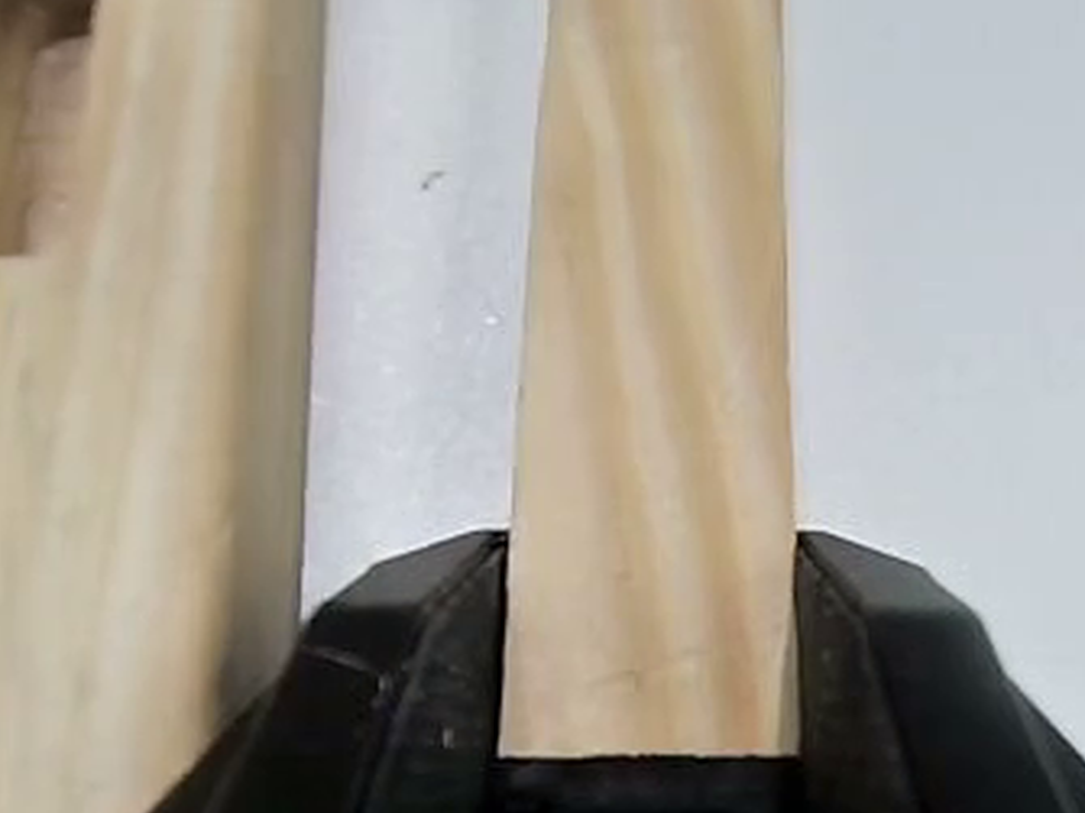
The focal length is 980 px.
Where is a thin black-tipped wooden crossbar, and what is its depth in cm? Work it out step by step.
Location: (646, 247)
Edge pixels: (526, 332), (788, 332)
Size in pixels = 788 - 526 = 262 px
Actual size: about 2.5 cm
Distance from the camera = focal length * actual size / size in pixels = 980 * 2.5 / 262 = 9.4 cm
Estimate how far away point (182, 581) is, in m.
0.077
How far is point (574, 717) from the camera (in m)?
0.083
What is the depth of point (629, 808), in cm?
7.9
